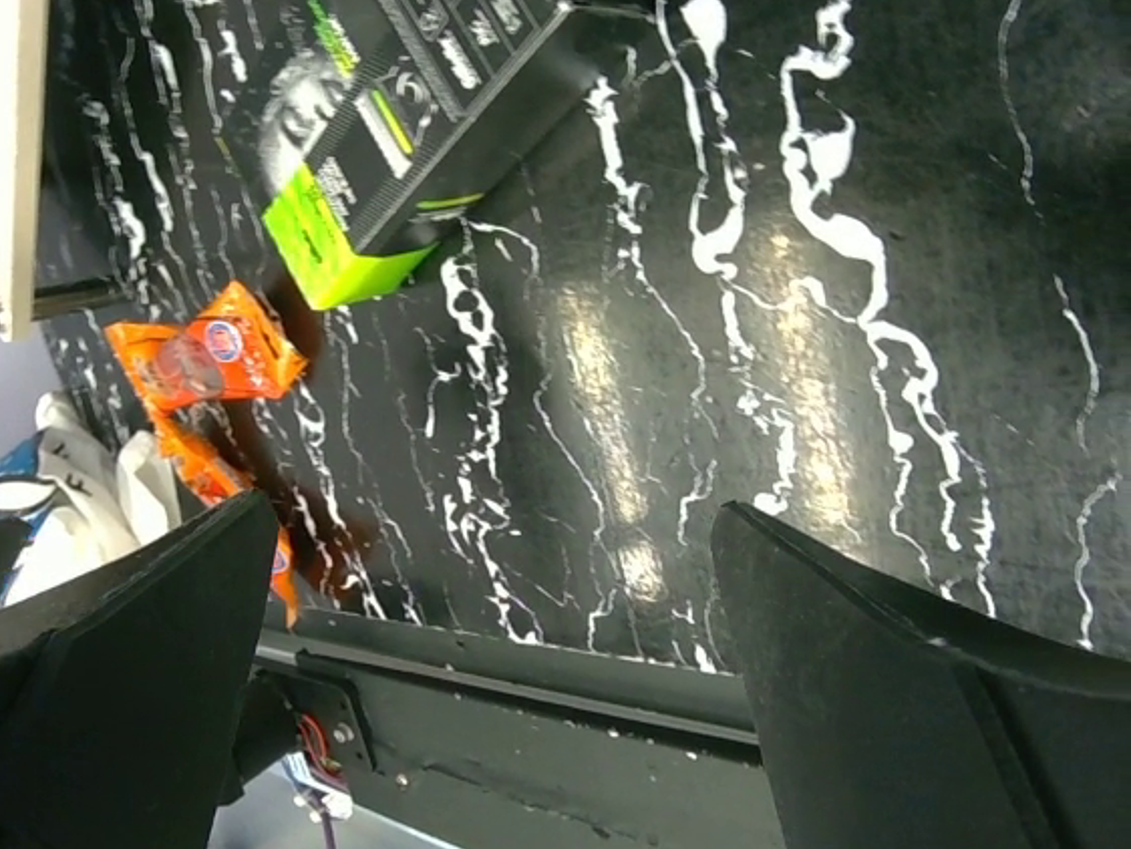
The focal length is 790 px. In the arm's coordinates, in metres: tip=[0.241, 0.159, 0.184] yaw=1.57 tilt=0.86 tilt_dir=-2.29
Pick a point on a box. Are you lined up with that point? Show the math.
Box: at (443, 43)
Where the gripper would land if lowered vertically: (820, 339)
Offset right in the image ≈ -0.118 m
Offset up in the image ≈ 0.097 m
Image right, in the arm's axes = (cos(yaw), sin(yaw)) = (cos(1.57), sin(1.57)) = (0.001, 1.000)
Image up, in the arm's axes = (-sin(yaw), cos(yaw)) = (-1.000, 0.001)
Move = offset right × image right + offset up × image up = -0.118 × (0.001, 1.000) + 0.097 × (-1.000, 0.001) = (-0.097, -0.118) m
Target = tip + move = (0.241, 0.159) + (-0.097, -0.118) = (0.144, 0.041) m
Distance to move = √((-0.097)² + (-0.118)²) = 0.153 m
Lined up (within 0.02 m)? 0.153 ≥ 0.02, so no
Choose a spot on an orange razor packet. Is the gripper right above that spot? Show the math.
Orange razor packet: at (234, 355)
Where the gripper would land if lowered vertically: (820, 339)
Offset right in the image ≈ -0.328 m
Offset up in the image ≈ -0.056 m
Image right, in the arm's axes = (cos(yaw), sin(yaw)) = (cos(1.57), sin(1.57)) = (0.001, 1.000)
Image up, in the arm's axes = (-sin(yaw), cos(yaw)) = (-1.000, 0.001)
Move = offset right × image right + offset up × image up = -0.328 × (0.001, 1.000) + (-0.056) × (-1.000, 0.001) = (0.056, -0.328) m
Target = tip + move = (0.241, 0.159) + (0.056, -0.328) = (0.297, -0.169) m
Distance to move = √(0.056² + (-0.328)²) = 0.333 m
Lined up (within 0.02 m)? 0.333 ≥ 0.02, so no
